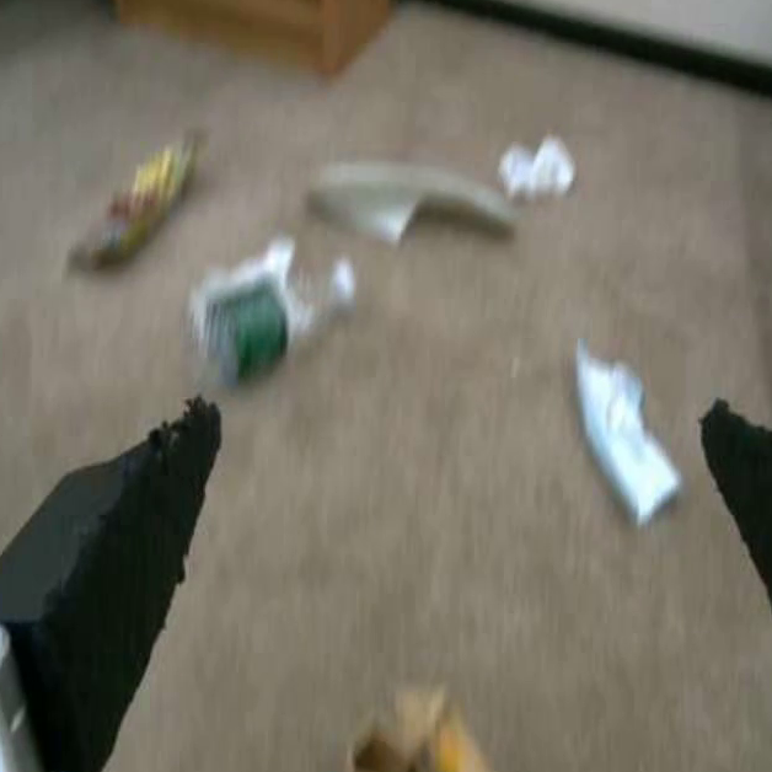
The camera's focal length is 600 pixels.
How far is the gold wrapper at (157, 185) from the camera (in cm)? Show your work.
Real size ≈ 18.3 cm
Opposite edges: (91, 269), (195, 139)
Size in pixels = sqrt((195 - 91)^2 + (269 - 139)^2) = 166 px
Depth = focal length * real size / size in pixels = 600 * 18.3 / 166 = 66.1 cm
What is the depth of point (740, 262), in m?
0.77
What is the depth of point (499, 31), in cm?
116.7
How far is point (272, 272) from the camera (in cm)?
63.9
